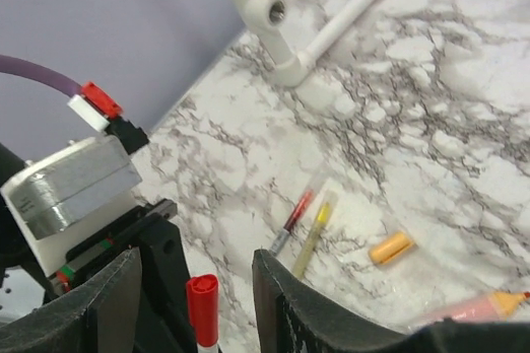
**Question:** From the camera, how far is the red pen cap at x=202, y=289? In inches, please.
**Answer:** 6.7 inches, roughly.

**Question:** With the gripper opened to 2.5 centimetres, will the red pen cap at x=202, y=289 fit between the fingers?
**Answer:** Yep

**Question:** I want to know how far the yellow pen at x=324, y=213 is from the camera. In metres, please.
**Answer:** 0.463 metres.

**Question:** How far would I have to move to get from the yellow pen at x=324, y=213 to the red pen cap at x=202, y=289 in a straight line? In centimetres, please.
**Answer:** Roughly 32.4 centimetres.

